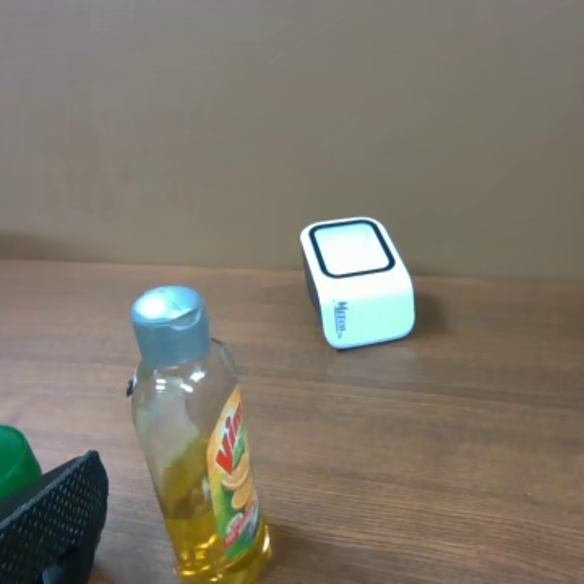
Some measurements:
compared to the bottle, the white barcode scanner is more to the right in this shot.
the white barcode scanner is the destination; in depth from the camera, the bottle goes farther
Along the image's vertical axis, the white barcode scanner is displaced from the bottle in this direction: up.
